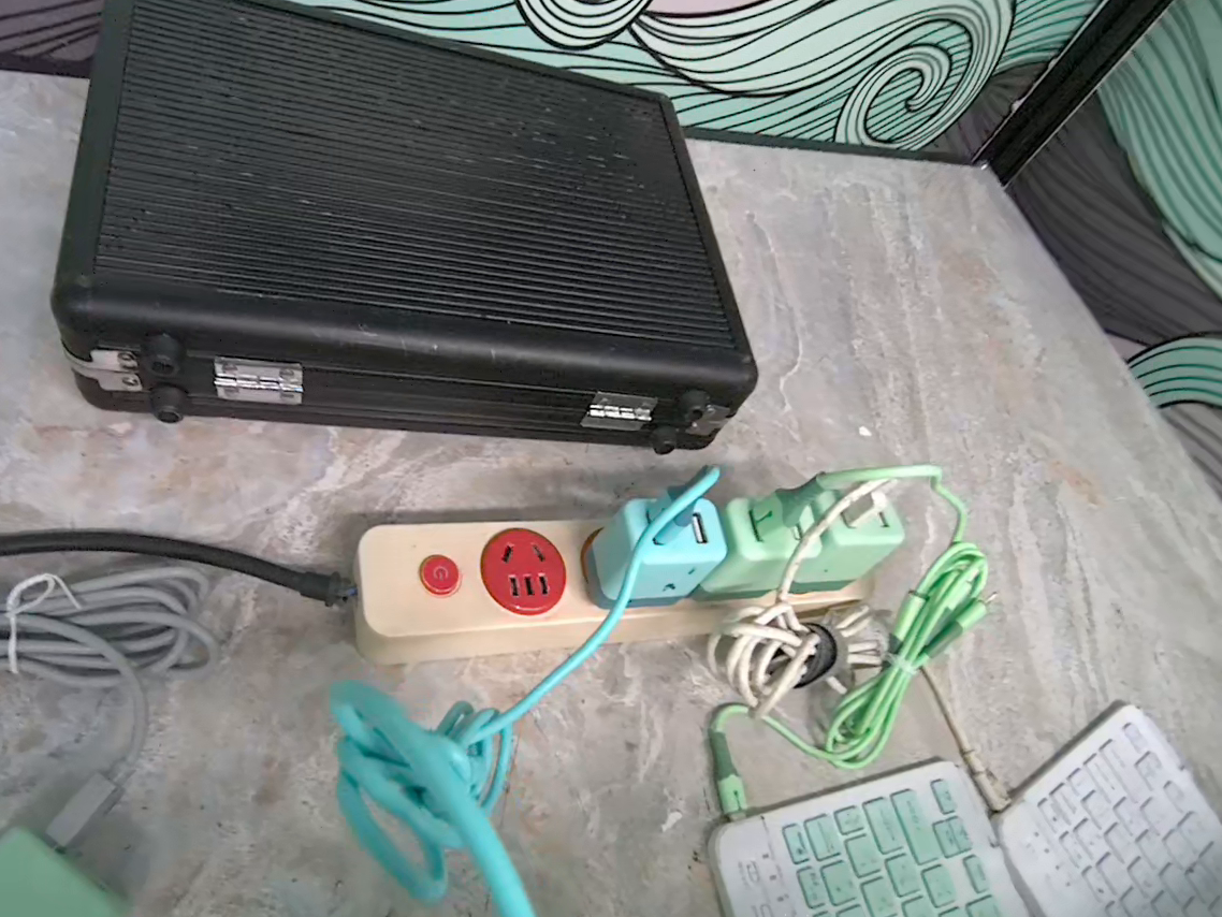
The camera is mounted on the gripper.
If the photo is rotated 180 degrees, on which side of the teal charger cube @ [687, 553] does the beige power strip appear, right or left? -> right
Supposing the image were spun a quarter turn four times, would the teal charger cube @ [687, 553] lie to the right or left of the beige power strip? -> right
